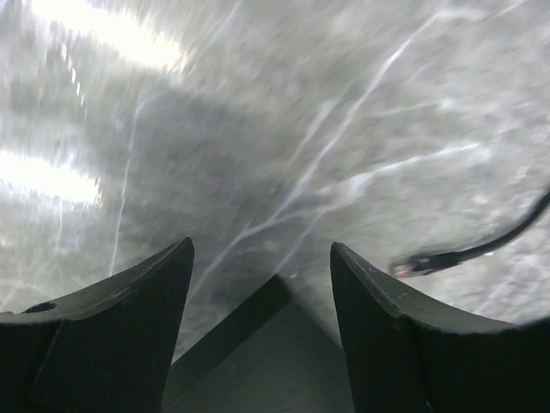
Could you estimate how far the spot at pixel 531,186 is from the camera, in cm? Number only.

22

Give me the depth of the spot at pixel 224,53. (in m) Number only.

0.14

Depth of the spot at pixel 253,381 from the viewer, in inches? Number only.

8

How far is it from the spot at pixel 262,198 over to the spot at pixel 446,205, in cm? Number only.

12

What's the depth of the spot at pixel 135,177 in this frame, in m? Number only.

0.15

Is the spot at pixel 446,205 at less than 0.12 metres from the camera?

No.

